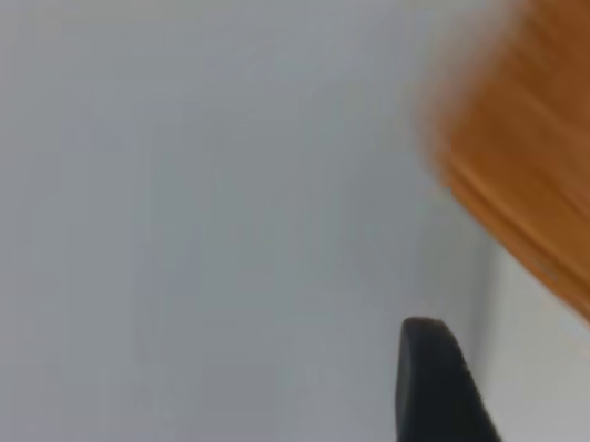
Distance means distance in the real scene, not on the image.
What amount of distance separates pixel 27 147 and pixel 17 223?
3.8cm

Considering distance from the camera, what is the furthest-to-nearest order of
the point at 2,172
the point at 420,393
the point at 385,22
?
the point at 385,22 > the point at 2,172 > the point at 420,393

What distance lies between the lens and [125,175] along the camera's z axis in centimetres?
35.6

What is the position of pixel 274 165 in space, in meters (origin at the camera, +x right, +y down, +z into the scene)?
(-0.012, -0.032, 0.395)

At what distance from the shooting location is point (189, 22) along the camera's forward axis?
14.14 inches

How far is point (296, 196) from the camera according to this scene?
15.97 inches

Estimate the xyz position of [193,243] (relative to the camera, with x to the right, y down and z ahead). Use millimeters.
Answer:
(-57, 12, 378)

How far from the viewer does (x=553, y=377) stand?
46.6 cm

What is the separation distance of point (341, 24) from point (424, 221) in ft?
0.467

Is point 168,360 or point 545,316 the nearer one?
point 168,360

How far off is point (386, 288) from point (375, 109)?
0.118 m

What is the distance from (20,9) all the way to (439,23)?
255 millimetres

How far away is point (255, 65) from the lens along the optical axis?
1.245 ft

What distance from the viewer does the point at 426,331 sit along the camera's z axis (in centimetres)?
12.3

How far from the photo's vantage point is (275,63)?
1.265 ft

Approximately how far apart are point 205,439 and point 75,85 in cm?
21.5

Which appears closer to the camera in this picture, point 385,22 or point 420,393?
point 420,393

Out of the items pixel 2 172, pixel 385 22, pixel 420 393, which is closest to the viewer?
pixel 420 393

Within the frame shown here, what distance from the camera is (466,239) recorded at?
481 millimetres

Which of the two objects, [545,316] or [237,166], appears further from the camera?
[545,316]

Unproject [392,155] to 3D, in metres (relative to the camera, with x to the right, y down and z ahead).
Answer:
(0.063, -0.042, 0.439)

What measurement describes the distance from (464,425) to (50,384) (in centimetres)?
30.9

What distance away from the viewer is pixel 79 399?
1.191 feet
